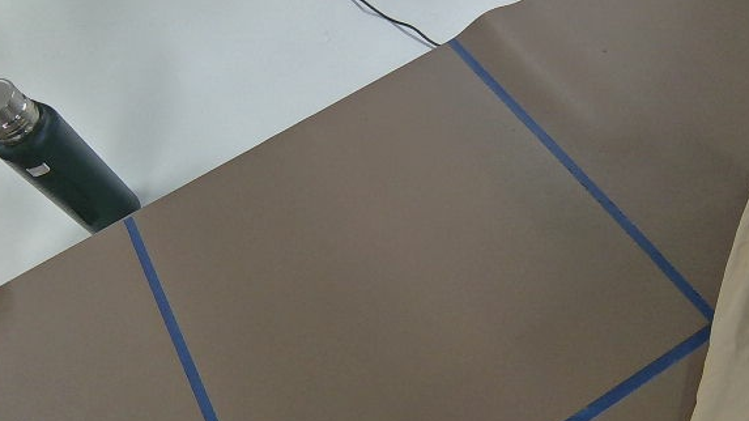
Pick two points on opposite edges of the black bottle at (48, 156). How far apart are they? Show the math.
Physical span ≈ 6.7 cm
Edges: (26, 179), (74, 131)
Apparent span = √((74 − 26)² + (179 − 131)²) = 68 px
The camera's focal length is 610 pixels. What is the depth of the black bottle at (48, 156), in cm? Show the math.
Distance = focal length × physical span / apparent span = 610 × 6.7 / 68 = 60.1 cm
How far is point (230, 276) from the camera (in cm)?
58.1
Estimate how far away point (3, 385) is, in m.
0.560
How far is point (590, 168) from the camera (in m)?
0.583
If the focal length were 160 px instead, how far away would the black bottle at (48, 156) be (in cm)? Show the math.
Distance = focal length × physical span / apparent span = 160 × 6.7 / 68 = 15.8 cm
